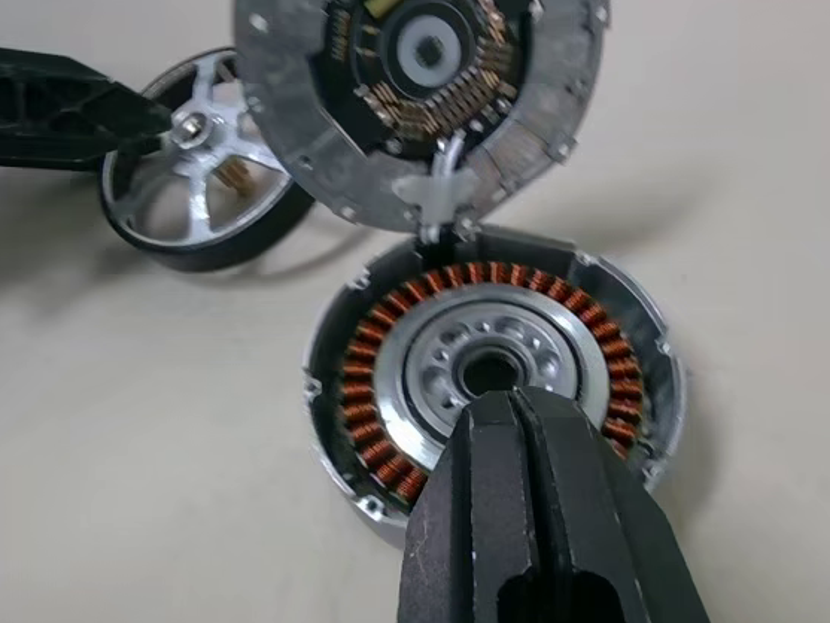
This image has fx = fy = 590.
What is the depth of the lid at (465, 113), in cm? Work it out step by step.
True size ≈ 8.8 cm
Endpoints: (252, 113), (583, 113)
Size in the image = 583 - 252 = 331 px
Distance from the camera = focal length · true size / size in the image = 590 · 8.8 / 331 = 15.7 cm
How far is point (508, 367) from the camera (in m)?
0.157
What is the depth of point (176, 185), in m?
0.221
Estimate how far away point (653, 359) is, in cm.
15.7
